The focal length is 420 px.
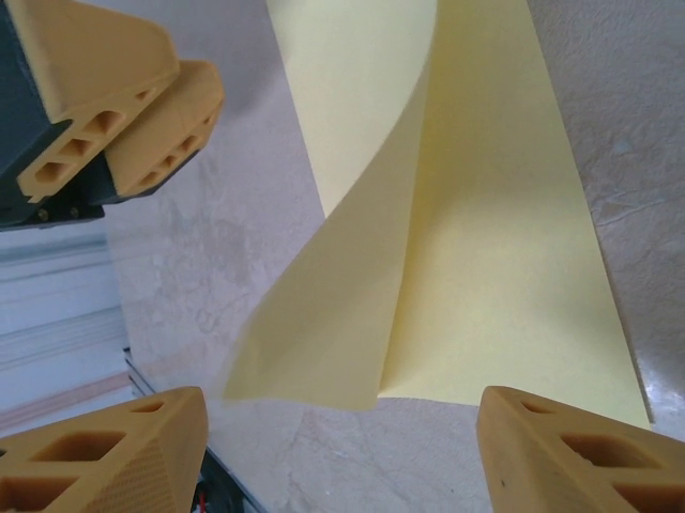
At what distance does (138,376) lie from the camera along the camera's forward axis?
2.047ft

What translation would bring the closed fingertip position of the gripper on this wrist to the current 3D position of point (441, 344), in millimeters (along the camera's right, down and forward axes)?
(35, -2, 53)

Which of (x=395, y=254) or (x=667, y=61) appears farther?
(x=395, y=254)

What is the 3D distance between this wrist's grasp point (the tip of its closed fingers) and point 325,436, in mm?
143

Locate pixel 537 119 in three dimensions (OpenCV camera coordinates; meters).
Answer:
(0.050, -0.034, 0.106)

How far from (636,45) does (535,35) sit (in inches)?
0.89

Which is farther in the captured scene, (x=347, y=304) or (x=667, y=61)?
(x=347, y=304)

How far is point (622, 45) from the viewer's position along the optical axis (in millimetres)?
89

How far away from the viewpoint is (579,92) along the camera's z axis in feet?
0.319

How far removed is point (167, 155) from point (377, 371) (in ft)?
0.405

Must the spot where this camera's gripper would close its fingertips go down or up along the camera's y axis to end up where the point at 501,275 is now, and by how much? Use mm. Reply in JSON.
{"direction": "up", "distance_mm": 28}

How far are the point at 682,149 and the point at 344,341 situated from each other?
13.9cm

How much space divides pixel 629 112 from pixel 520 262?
4.4 centimetres

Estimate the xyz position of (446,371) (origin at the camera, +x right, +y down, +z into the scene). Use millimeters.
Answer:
(37, 41, 147)

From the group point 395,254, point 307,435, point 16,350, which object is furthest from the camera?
point 16,350

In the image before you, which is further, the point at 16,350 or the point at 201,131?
the point at 16,350

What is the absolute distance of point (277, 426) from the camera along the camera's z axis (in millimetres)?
268

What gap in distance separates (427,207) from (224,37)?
15.5 cm

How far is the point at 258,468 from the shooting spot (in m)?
0.313

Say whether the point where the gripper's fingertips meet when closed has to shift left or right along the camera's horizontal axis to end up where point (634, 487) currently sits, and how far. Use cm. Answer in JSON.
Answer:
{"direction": "right", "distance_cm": 4.0}

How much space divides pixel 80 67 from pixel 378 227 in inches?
4.09

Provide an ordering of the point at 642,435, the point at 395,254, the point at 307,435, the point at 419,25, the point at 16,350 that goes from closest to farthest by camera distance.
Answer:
the point at 642,435 < the point at 419,25 < the point at 395,254 < the point at 307,435 < the point at 16,350

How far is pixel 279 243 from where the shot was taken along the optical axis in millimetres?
218

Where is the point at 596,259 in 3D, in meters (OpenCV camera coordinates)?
(0.062, 0.001, 0.102)

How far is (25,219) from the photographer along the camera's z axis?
146 millimetres

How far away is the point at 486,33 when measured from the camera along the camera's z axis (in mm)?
111

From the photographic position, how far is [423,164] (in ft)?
0.447
